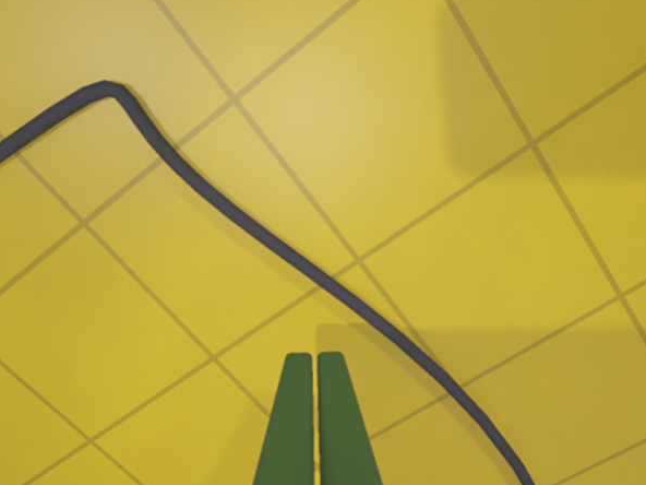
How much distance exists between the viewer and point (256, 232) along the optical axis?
112 mm

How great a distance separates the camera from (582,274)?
12.2 cm

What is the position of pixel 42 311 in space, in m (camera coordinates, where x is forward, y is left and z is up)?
(0.124, 0.078, -0.019)

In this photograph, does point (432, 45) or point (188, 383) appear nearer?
point (432, 45)

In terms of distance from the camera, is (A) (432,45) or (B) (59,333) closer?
(A) (432,45)

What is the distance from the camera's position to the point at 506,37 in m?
0.101

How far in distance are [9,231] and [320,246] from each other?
8.1 cm

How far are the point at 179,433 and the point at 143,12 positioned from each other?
117mm

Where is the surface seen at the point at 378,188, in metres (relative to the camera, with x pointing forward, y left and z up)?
(0.113, -0.014, 0.013)

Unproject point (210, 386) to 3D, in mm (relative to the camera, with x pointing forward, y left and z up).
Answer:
(133, 33, -42)

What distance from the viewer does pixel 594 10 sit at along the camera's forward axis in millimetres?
100

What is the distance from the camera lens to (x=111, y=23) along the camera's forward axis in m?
0.099

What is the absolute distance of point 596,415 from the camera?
13.8 centimetres

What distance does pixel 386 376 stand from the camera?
13.2 cm

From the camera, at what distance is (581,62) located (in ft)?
0.339

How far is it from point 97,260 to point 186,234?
25mm

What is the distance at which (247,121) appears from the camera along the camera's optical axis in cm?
10.7

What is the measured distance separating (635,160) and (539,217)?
0.083 ft
